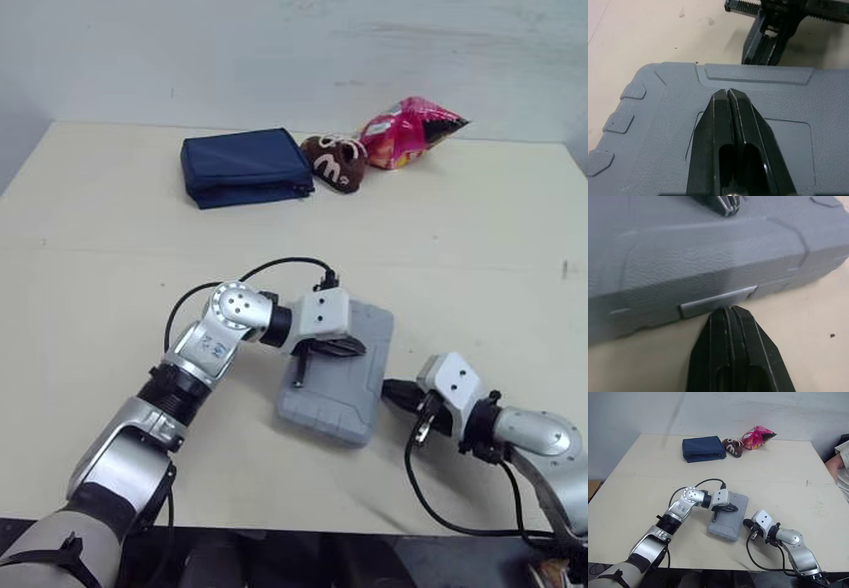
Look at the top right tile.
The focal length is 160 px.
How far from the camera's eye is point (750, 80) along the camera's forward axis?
0.355 ft

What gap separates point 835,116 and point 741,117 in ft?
0.183

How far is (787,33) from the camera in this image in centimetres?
12.3

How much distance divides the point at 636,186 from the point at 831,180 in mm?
91

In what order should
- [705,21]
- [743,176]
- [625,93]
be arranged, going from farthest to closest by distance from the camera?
1. [705,21]
2. [625,93]
3. [743,176]

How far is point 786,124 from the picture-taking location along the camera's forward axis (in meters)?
0.087

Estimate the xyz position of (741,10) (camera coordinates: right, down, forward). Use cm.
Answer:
(2.3, -8.8, 15.9)

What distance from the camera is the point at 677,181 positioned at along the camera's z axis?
0.077 metres

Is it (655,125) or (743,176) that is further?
(655,125)

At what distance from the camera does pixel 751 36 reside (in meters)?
0.131

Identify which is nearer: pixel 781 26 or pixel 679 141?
pixel 679 141

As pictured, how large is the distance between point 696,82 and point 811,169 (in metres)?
0.084

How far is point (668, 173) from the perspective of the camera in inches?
3.15

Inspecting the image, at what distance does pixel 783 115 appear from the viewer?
90 millimetres

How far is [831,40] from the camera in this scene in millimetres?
145

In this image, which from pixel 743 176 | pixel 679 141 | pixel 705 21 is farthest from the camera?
pixel 705 21

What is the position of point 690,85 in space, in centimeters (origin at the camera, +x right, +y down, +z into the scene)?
(-2.0, -0.8, 11.3)

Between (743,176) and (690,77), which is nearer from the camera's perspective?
(743,176)

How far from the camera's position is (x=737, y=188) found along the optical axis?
6.4cm

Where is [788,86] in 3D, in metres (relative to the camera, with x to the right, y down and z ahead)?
(0.043, -0.007, 0.099)

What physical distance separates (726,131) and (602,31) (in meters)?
0.316

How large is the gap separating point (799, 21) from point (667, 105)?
0.381 feet
